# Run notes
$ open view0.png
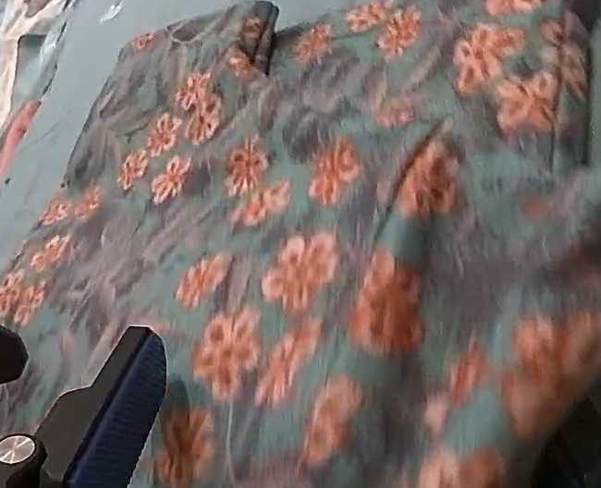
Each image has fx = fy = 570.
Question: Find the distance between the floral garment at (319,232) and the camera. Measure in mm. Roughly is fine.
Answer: 130

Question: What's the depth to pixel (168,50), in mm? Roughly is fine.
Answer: 236

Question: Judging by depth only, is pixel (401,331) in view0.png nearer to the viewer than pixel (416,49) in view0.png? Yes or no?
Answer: Yes

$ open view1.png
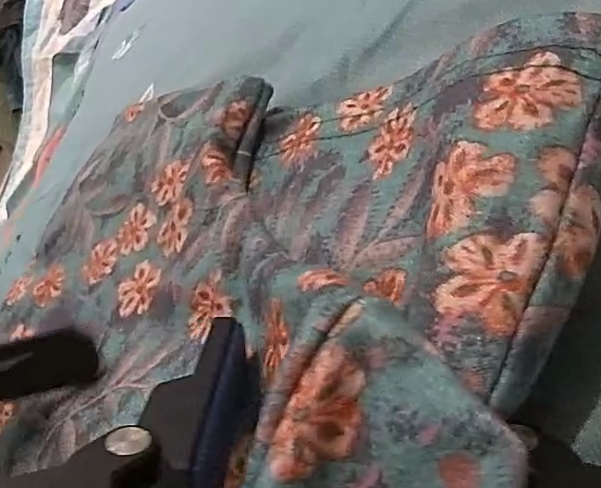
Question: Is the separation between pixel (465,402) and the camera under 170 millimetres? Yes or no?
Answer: Yes

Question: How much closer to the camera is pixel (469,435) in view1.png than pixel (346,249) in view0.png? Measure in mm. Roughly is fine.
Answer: 43

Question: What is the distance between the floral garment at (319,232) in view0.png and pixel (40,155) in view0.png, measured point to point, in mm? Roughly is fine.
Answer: 288

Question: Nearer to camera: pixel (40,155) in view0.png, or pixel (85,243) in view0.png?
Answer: pixel (85,243) in view0.png

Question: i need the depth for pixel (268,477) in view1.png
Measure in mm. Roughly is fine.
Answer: 83

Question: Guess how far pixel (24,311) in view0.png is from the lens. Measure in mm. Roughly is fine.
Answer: 195

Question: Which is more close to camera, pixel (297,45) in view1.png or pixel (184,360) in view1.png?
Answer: pixel (184,360) in view1.png

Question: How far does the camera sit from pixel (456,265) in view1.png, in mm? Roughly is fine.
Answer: 95

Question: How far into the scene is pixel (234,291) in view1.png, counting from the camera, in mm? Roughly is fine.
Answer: 135

